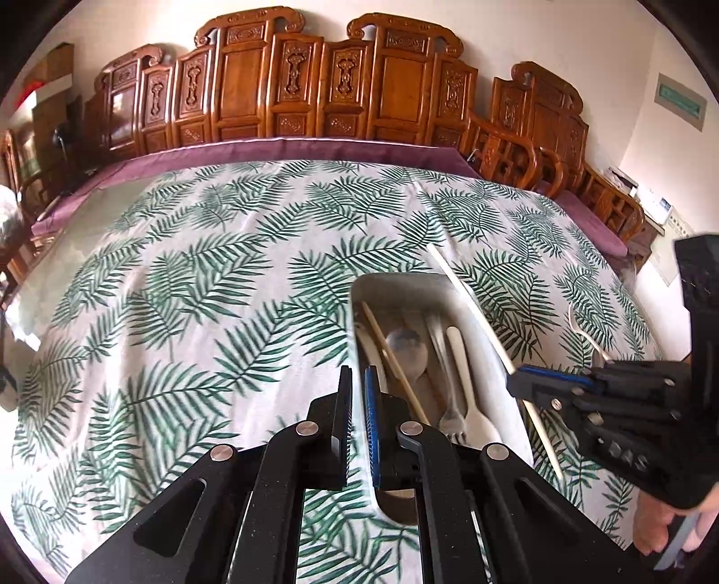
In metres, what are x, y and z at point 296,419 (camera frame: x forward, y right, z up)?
(0.213, -0.052, -0.095)

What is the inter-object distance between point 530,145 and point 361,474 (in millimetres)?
937

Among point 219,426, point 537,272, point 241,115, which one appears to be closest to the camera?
point 219,426

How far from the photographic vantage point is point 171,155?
86.7cm

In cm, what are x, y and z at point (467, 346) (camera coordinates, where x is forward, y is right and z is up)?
(26.3, 10.9, -4.1)

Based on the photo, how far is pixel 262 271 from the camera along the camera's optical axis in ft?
1.046

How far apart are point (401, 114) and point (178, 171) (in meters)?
0.953

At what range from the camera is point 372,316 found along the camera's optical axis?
264mm

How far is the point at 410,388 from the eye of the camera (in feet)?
0.739

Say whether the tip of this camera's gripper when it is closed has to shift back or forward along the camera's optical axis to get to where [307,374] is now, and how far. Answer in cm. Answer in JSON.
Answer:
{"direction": "forward", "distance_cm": 11.0}

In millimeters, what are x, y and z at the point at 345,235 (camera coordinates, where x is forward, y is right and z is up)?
(379, -19, 99)

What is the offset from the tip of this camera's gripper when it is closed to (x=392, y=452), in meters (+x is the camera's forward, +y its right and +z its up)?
(-0.056, 0.010, -0.009)

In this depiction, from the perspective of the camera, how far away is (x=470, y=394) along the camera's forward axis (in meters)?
0.234

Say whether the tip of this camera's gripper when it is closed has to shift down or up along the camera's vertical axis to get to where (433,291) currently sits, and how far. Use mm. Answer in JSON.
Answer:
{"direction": "up", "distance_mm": 50}

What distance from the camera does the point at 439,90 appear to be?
36.41 inches

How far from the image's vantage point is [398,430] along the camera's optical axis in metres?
0.080

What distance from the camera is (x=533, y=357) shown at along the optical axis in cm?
28.0

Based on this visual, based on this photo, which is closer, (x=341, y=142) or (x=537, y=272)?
(x=537, y=272)

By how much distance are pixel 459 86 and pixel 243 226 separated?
3.982 feet

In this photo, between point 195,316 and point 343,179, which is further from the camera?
point 343,179

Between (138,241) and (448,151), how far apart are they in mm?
1206

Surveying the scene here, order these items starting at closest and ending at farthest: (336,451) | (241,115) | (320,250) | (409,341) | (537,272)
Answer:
(336,451)
(409,341)
(320,250)
(537,272)
(241,115)

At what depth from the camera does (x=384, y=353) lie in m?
0.245

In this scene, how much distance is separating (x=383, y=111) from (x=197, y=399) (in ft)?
4.077

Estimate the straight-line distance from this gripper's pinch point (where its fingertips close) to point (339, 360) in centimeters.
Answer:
12.7

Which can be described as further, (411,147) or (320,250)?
(411,147)

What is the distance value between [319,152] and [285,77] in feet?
1.517
